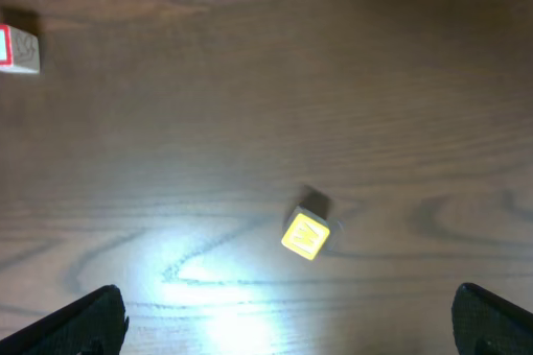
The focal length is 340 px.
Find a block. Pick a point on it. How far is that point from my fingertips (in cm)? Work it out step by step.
Where the fingertips would meet: at (283, 311), depth: about 9.5 cm
Block: at (5, 47), depth: about 25.4 cm
Forward = object depth - fingertip depth = 25.4 - 9.5 = 15.9 cm
Right of the fingertips: about -21.0 cm
Down from the fingertips: about -14.0 cm
Distance = sqrt(forward^2 + right^2 + down^2) = sqrt(15.9^2 + (-21.0)^2 + (-14.0)^2) = 29.8 cm
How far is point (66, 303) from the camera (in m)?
0.317
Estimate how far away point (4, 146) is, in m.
0.296
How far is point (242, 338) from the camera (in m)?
0.322
